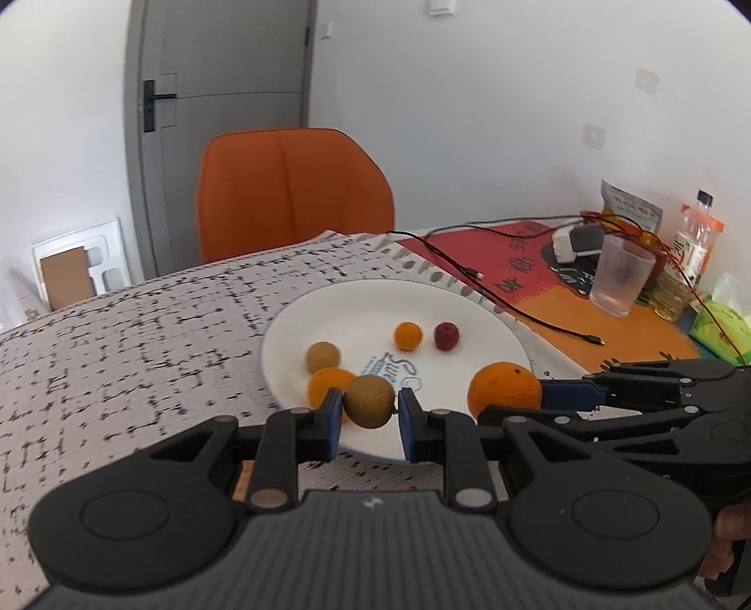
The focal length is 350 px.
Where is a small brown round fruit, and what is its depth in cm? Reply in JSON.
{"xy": [369, 397], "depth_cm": 13.8}
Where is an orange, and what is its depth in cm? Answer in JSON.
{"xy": [501, 384], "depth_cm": 17.2}
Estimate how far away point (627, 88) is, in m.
0.488
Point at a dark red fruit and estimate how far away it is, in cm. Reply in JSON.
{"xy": [447, 333], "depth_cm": 29.8}
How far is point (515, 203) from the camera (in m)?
0.858
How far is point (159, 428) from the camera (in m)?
0.208
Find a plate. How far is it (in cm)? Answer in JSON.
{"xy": [358, 314], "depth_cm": 32.2}
